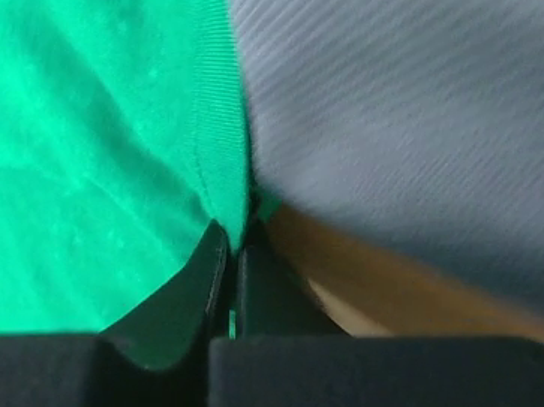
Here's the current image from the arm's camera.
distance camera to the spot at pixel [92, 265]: 20cm
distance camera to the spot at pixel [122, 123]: 16cm
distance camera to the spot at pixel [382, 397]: 3cm
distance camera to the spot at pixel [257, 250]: 12cm
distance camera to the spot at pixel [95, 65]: 16cm
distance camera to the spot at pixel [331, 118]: 8cm
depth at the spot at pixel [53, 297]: 22cm
